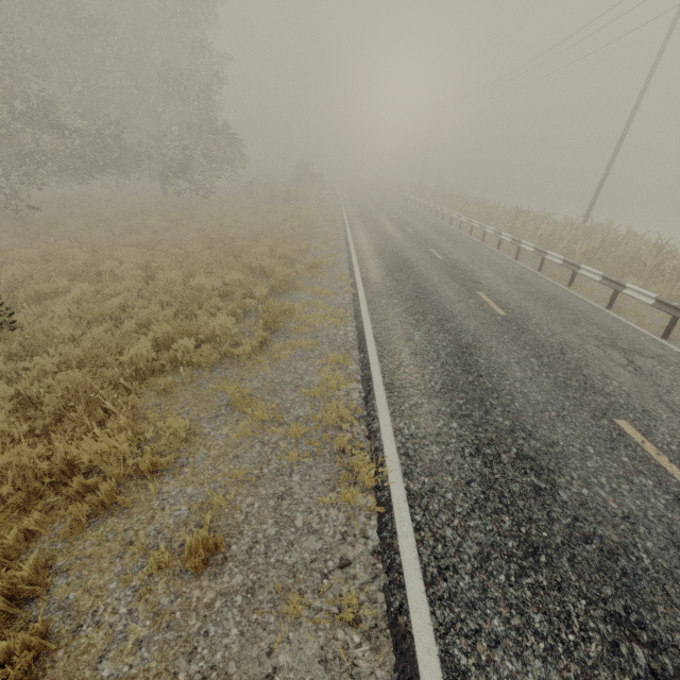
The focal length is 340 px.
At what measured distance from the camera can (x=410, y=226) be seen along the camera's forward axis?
21172mm

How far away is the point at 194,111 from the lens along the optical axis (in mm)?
22969

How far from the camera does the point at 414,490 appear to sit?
158 inches

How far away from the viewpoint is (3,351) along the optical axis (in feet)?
20.2

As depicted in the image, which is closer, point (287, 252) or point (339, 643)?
point (339, 643)

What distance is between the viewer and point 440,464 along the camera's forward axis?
4.36m

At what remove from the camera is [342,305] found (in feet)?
31.2

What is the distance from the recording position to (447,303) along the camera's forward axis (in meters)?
9.44

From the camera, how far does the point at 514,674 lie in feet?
8.44

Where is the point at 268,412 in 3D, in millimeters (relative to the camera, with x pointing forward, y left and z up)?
(5348, 1128, -1145)

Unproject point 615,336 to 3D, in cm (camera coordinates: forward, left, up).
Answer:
(824, -668, 9)

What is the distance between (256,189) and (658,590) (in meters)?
32.9

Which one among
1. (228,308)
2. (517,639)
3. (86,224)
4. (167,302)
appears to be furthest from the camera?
(86,224)

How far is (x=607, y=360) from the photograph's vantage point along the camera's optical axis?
7.00m

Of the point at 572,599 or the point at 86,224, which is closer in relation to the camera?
the point at 572,599

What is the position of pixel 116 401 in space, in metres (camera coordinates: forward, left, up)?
(5.27, 3.47, -0.95)

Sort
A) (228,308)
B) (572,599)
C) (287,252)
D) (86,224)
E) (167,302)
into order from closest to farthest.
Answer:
(572,599)
(228,308)
(167,302)
(287,252)
(86,224)

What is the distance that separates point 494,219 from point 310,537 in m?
23.4

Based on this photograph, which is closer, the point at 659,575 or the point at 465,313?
the point at 659,575

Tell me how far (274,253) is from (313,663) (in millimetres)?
12162

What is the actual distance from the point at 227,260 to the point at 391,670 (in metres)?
11.4
